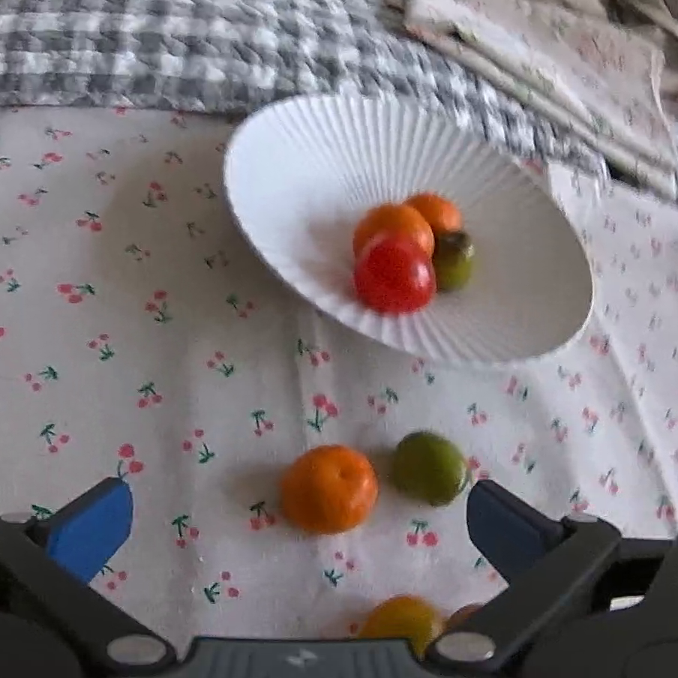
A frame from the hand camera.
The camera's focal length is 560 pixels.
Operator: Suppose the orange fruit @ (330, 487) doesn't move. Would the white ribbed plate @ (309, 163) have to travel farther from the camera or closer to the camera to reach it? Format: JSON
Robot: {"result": "closer"}
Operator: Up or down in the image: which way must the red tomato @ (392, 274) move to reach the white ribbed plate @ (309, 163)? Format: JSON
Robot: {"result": "up"}
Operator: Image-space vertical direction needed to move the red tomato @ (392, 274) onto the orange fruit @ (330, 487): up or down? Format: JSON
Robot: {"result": "down"}
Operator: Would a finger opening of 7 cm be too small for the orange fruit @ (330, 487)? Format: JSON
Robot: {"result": false}
